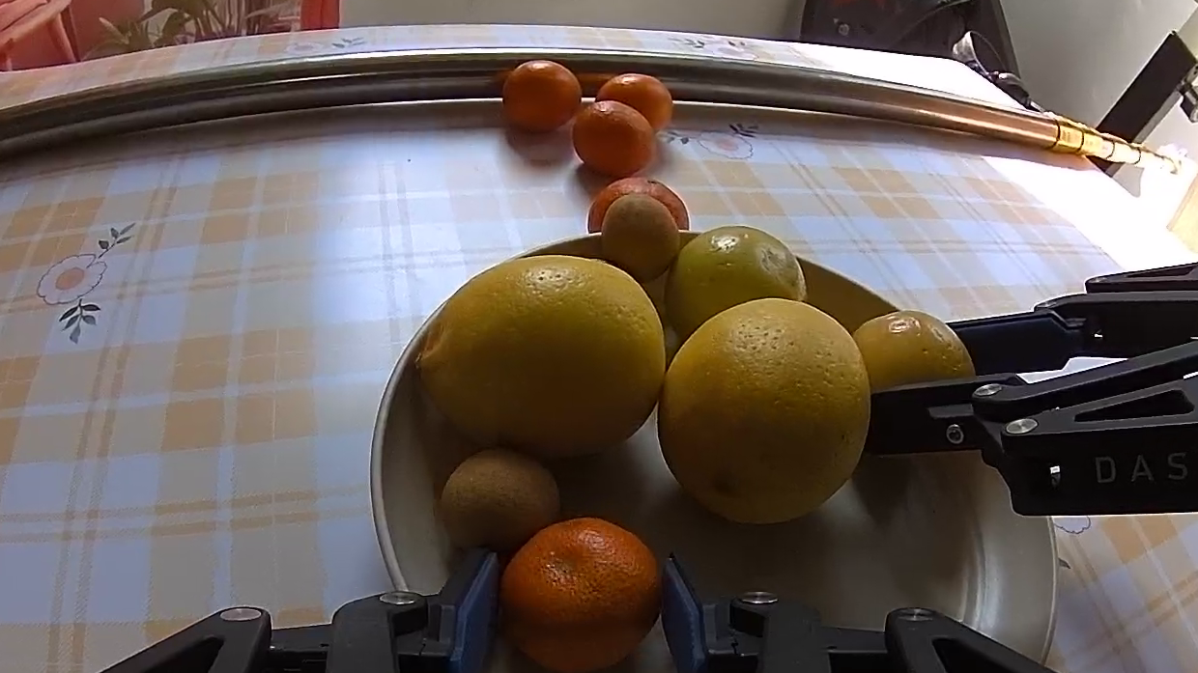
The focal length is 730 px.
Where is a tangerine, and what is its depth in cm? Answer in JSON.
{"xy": [581, 585], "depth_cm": 13.9}
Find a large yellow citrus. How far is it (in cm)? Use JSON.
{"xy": [543, 358], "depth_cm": 17.2}
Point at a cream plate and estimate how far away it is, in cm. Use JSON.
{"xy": [929, 533], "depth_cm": 20.2}
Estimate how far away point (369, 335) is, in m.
0.237
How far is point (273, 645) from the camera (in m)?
0.091
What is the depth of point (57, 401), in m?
0.196
